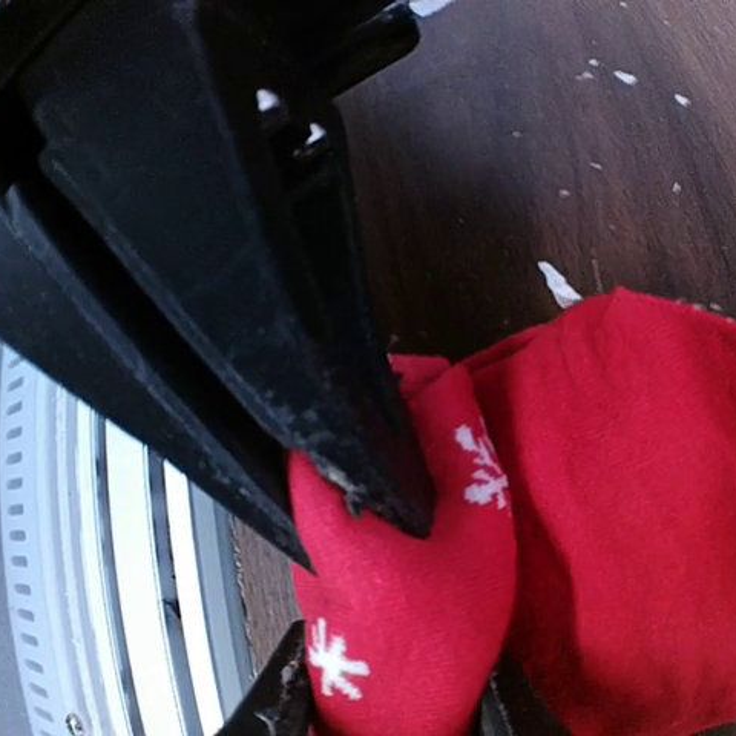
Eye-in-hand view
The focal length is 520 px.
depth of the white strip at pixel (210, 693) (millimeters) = 122
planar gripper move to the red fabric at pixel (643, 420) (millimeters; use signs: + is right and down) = [39, -49]
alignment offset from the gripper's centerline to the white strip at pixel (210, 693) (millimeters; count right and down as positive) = [-51, 48]
